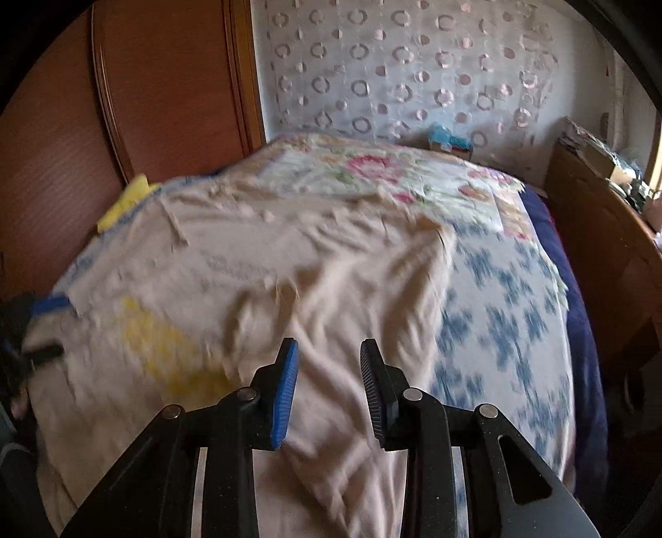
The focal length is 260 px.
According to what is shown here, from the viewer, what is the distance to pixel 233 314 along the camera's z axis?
208 millimetres

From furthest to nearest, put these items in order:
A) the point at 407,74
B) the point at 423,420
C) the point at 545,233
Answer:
the point at 407,74 → the point at 545,233 → the point at 423,420

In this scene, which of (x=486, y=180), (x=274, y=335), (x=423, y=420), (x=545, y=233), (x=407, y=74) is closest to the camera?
(x=423, y=420)

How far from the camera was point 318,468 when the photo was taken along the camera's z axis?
12.3 cm

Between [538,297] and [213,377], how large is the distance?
0.312 metres

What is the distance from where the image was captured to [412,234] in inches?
9.98

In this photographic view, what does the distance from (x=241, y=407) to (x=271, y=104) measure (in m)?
2.245

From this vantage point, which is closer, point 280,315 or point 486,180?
point 280,315

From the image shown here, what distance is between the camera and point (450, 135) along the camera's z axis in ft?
4.529

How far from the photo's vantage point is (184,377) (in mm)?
173

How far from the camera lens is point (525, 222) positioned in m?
0.674

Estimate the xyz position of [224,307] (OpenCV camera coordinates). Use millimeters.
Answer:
(-92, 20, 214)

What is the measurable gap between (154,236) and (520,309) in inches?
17.73

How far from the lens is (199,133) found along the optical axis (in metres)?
0.849

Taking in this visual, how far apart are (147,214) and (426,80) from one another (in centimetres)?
179.5

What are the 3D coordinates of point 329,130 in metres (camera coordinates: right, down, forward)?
(0.003, -1.170, 1.727)

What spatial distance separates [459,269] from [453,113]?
68.61 inches

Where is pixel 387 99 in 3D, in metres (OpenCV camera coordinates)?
(0.400, -1.279, 1.429)

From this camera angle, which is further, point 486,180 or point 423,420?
point 486,180

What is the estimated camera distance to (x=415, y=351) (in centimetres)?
16.9

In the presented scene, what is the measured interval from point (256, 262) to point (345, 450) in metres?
0.187

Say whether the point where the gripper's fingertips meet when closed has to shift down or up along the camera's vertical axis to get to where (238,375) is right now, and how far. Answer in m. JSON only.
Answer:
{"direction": "down", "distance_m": 0.028}

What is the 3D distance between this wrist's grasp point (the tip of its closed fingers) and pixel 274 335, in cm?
7.2

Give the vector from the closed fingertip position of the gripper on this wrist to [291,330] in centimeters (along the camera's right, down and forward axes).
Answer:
(-2.9, -0.2, 5.7)

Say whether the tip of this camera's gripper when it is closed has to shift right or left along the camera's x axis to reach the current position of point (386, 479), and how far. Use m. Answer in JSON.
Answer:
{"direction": "right", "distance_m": 0.032}

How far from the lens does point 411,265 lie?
223 millimetres

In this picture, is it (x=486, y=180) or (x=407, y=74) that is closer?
(x=486, y=180)
